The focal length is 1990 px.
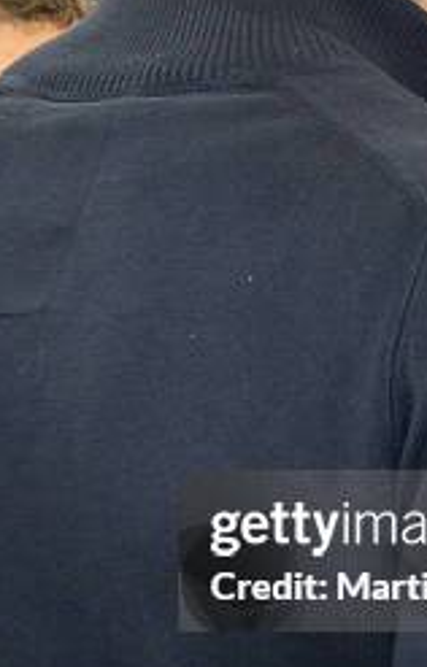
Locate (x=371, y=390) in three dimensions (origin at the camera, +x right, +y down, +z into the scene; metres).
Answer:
(0.07, 0.02, 0.84)

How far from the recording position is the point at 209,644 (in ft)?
2.92

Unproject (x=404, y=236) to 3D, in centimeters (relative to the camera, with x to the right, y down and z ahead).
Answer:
(8, -4, 84)

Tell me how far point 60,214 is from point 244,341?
12 cm

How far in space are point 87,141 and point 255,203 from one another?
0.35 feet

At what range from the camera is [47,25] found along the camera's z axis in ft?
6.18

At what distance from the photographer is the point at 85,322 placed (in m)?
0.90

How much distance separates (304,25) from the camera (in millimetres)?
959

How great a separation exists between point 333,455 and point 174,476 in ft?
0.24

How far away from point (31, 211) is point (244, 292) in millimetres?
129

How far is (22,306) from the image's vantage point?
0.92m

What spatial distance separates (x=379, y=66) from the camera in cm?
97

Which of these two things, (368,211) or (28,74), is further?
(28,74)

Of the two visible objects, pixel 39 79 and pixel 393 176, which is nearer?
pixel 393 176

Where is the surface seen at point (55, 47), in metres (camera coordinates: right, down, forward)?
(-0.08, -0.15, 1.04)

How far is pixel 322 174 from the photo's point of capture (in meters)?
0.87

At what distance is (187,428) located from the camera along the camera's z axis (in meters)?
0.87

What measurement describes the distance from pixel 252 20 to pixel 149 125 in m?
0.08

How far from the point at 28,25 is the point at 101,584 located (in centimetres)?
103

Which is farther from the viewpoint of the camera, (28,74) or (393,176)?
(28,74)

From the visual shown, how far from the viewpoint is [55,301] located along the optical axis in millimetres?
909
